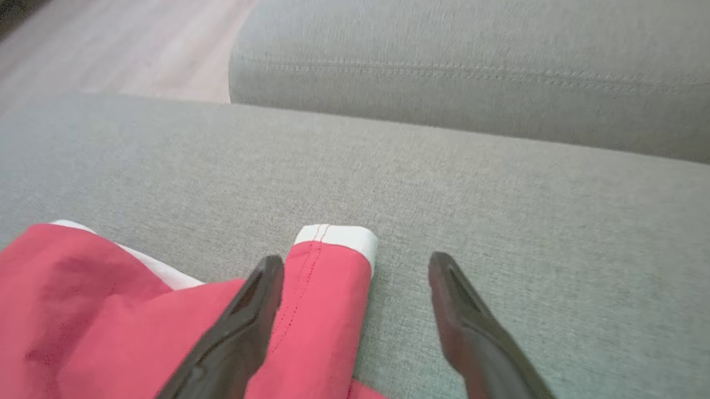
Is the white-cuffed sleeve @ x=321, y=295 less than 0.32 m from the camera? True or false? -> True.
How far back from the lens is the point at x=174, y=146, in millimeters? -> Its depth is about 298 mm.
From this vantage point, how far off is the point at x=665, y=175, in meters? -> I'd estimate 0.214 m.
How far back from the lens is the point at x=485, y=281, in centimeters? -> Around 17.3 cm.
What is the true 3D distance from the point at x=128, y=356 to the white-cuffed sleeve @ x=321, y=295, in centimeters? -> Close to 8.4 cm.
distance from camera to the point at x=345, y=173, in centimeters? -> 24.3 cm from the camera.
